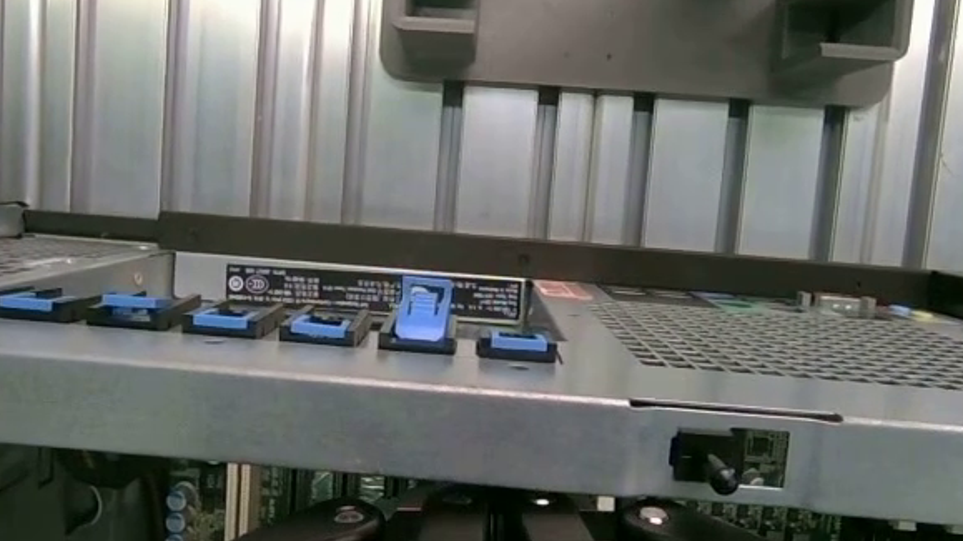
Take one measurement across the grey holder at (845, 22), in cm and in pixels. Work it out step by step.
True size ≈ 4.6 cm
Edges: (777, 25), (909, 32)
Size in pixels = √((909 − 777)² + (32 − 25)²) = 132 px
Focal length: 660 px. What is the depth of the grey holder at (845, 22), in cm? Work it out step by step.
Distance from the camera = focal length × true size / size in pixels = 660 × 4.6 / 132 = 23.0 cm
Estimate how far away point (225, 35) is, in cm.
27.6
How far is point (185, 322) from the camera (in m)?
0.138
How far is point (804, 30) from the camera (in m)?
0.257
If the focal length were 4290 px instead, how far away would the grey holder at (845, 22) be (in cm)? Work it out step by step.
Distance from the camera = focal length × true size / size in pixels = 4290 × 4.6 / 132 = 149.5 cm
